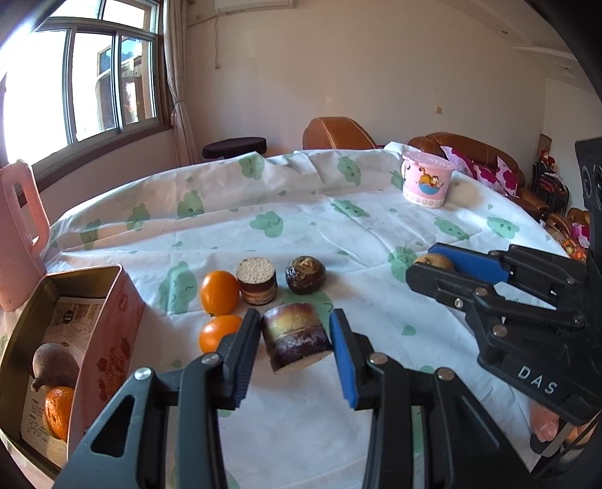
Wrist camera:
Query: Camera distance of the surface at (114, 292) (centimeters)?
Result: 14.2 cm
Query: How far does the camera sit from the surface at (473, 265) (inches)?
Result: 4.4 in
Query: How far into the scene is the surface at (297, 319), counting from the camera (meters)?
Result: 0.106 m
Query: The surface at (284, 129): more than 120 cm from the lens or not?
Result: Yes
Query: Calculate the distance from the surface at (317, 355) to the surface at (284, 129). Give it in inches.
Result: 96.9 in
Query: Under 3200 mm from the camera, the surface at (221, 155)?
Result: Yes
